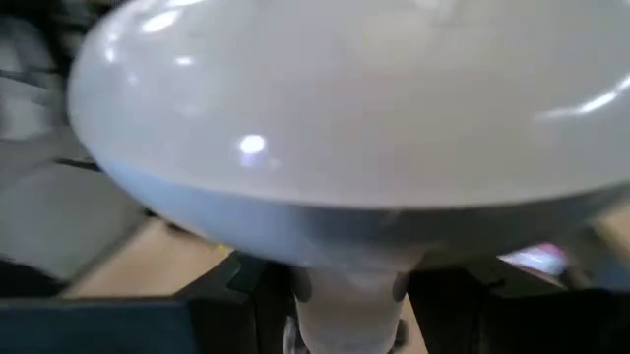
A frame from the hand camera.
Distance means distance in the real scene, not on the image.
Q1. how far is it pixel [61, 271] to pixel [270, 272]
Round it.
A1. 65 inches.

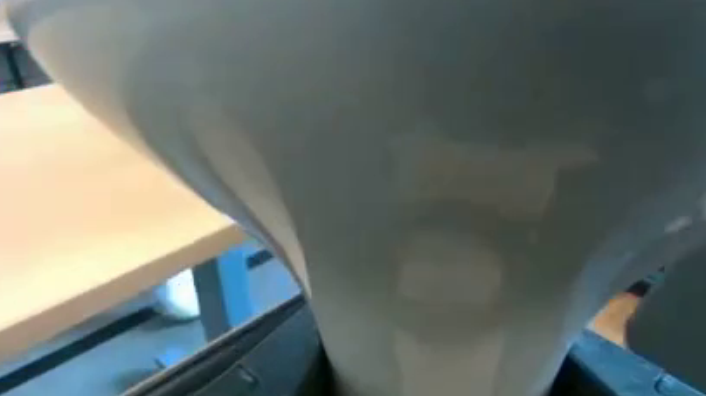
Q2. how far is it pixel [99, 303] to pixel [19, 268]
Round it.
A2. 4 inches.

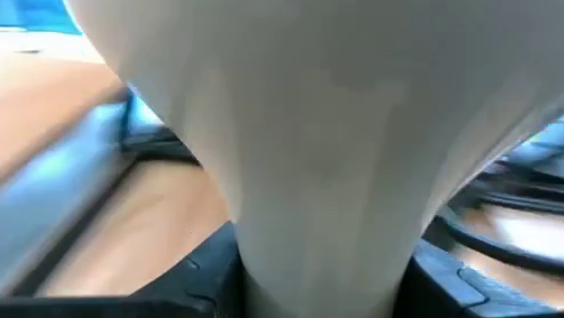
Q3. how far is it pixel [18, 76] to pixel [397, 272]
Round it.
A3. 30 inches.

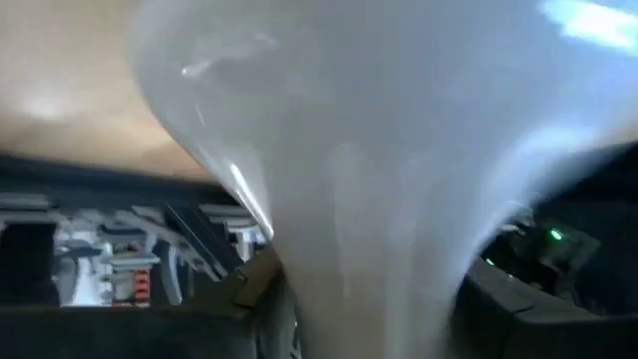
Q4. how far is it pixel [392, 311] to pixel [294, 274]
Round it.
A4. 1 inch.

